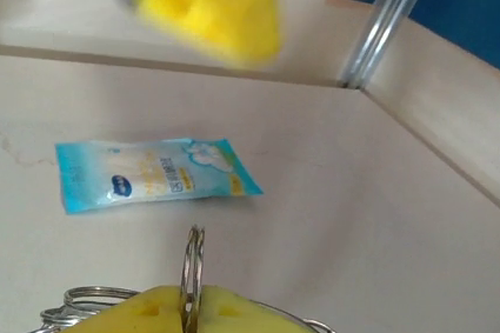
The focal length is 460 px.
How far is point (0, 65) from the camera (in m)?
0.514
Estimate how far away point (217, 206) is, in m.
0.414
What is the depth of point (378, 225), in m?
0.460
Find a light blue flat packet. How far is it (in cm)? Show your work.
Position in the image: (151, 171)
Edges: (60, 179), (241, 160)
Size in the image = sqrt((241 - 60)**2 + (179 - 160)**2) = 182 px
Actual size ~ 17.5 cm
Distance = focal length * actual size / size in the image = 460 * 17.5 / 182 = 44.2 cm
